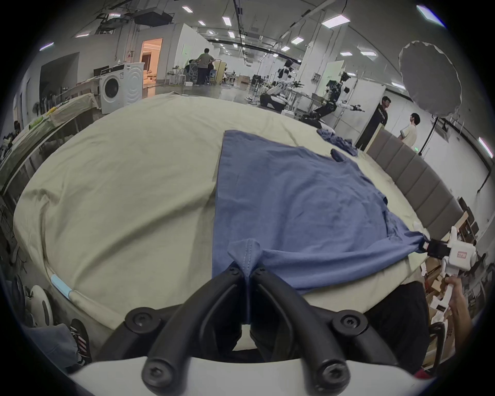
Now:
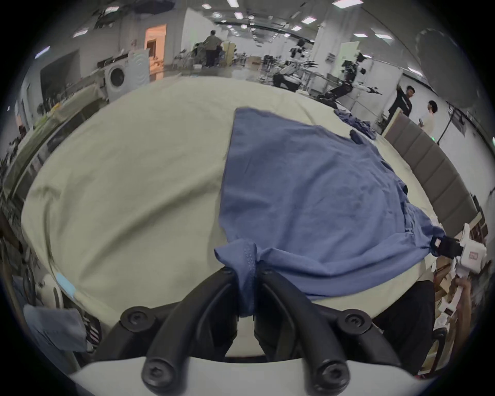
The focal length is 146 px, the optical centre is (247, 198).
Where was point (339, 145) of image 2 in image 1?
[320, 164]
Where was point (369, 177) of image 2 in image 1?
[348, 191]
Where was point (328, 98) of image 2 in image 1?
[313, 117]
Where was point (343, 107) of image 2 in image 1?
[326, 126]
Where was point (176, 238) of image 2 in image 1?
[174, 245]
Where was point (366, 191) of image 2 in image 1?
[345, 204]
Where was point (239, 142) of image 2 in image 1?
[227, 163]
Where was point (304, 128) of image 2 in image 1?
[287, 150]
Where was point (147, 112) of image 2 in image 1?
[142, 128]
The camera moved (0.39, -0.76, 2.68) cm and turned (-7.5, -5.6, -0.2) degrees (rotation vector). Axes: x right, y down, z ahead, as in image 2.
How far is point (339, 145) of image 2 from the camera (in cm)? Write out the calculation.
Same point in image 1: (320, 164)
Lens distortion: too large to triangulate
Depth by eye ≈ 36.9 cm
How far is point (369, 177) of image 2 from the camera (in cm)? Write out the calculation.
Same point in image 1: (348, 191)
Lens distortion: too large to triangulate
Depth by eye ≈ 30.2 cm
